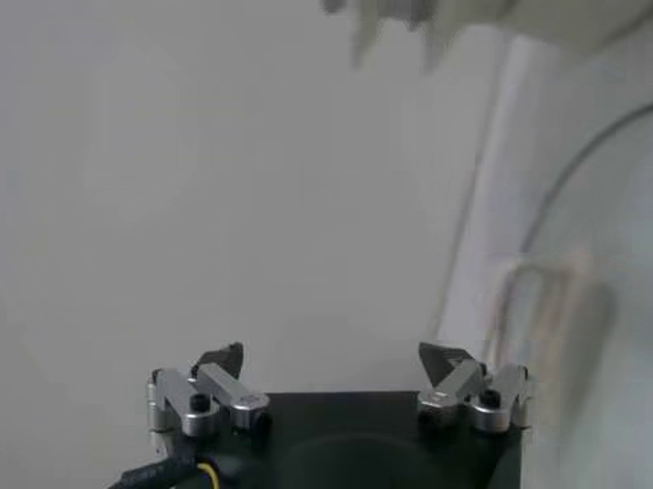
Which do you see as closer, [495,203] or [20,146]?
[495,203]

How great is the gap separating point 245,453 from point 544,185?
0.368 m

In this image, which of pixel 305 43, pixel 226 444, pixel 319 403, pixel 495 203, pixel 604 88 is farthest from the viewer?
pixel 305 43

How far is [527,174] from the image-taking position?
45.0 cm

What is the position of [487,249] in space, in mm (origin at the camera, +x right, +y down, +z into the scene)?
(191, 6, 528)

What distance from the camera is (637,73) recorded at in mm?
295

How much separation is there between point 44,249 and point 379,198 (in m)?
0.555

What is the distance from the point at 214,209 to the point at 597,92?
514 mm

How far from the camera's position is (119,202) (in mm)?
685

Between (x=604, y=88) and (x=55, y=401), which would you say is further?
(x=55, y=401)

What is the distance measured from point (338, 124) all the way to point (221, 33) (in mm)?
219

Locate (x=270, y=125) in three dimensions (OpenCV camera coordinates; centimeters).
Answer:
(-8.5, -17.9, 65.6)

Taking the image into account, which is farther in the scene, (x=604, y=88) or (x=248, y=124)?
(x=248, y=124)

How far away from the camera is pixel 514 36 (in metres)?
0.599

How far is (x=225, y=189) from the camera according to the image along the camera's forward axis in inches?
26.49

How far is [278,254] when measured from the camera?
68.2cm

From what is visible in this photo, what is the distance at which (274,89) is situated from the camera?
0.648m

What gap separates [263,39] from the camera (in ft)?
2.094

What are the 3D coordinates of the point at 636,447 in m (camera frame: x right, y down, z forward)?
(0.156, 0.102, 0.223)

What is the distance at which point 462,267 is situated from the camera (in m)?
0.617

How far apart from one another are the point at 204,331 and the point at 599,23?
0.632m

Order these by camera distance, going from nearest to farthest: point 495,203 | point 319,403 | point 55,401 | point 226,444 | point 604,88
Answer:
point 226,444 → point 319,403 → point 604,88 → point 495,203 → point 55,401

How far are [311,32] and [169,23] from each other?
215mm
